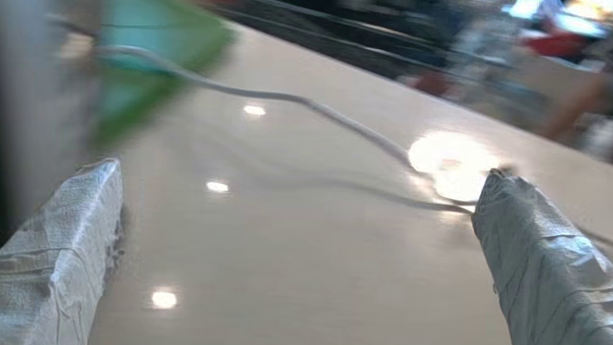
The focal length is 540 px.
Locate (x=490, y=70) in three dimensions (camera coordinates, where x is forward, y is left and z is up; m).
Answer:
(1.114, -0.357, 0.198)

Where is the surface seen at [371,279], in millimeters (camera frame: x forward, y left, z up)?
(450, -53, -90)

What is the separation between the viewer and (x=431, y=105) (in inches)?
28.65

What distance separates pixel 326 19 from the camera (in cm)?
112.6

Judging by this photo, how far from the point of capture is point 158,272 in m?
0.381

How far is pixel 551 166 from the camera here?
70.5cm

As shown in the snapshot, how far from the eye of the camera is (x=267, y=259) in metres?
0.429

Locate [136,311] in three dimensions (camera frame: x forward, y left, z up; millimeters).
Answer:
(348, 116, -94)

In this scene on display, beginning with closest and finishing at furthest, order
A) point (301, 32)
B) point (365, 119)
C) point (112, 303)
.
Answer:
point (112, 303)
point (365, 119)
point (301, 32)

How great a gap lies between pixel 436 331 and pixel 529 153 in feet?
1.206

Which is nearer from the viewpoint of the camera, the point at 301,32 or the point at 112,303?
the point at 112,303

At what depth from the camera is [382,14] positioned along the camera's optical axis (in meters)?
1.126

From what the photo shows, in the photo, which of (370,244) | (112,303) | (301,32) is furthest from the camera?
(301,32)

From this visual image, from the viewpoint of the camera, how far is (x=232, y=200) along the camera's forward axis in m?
0.473

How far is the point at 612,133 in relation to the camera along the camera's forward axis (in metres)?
2.150

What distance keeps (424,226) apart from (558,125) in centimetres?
193.2

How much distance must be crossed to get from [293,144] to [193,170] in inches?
4.65

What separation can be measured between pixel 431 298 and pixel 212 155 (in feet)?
0.779

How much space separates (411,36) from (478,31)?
125 millimetres

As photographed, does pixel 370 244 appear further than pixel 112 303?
Yes

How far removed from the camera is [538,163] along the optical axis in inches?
27.58

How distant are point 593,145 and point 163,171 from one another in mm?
2124
